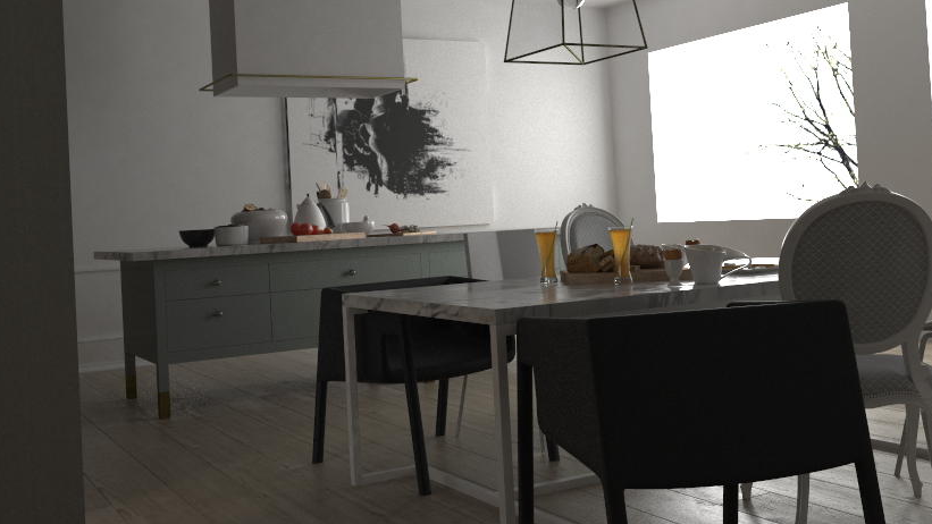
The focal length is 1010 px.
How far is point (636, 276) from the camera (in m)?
3.069
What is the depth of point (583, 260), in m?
3.034
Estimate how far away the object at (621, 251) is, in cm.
288.8
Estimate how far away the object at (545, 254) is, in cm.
307.3
